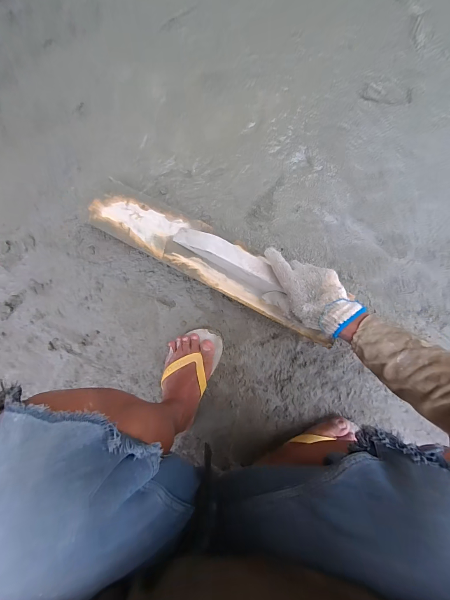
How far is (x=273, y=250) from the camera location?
46.9cm

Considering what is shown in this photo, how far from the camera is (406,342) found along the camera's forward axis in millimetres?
362

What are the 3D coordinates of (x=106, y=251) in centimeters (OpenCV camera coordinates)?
(-27.9, -11.2, 62.4)

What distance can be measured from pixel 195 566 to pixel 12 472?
22.7 cm

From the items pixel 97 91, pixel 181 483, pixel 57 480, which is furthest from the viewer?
pixel 97 91

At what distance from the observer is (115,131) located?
2.047 feet

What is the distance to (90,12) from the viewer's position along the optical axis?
2.044ft

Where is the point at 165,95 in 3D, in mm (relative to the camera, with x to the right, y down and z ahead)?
(-134, -457, 612)

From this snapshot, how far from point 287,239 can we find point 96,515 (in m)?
0.528

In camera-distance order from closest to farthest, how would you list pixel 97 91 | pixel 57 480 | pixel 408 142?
1. pixel 57 480
2. pixel 408 142
3. pixel 97 91

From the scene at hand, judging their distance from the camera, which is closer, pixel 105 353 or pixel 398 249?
pixel 398 249

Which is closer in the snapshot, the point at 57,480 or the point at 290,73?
the point at 57,480

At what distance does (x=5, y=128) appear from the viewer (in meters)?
0.651

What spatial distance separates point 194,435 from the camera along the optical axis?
59.8cm

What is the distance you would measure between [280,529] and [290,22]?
0.888 metres

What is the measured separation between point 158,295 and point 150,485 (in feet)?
1.382

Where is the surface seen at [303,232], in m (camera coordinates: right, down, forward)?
(0.162, -0.141, 0.571)

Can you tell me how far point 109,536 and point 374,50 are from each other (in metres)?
0.830

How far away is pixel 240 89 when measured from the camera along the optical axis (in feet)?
1.926

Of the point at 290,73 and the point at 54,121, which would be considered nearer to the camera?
the point at 290,73

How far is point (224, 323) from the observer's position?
0.592m

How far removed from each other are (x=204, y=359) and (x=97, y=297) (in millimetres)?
300

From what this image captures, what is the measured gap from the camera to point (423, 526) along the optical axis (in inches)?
7.98
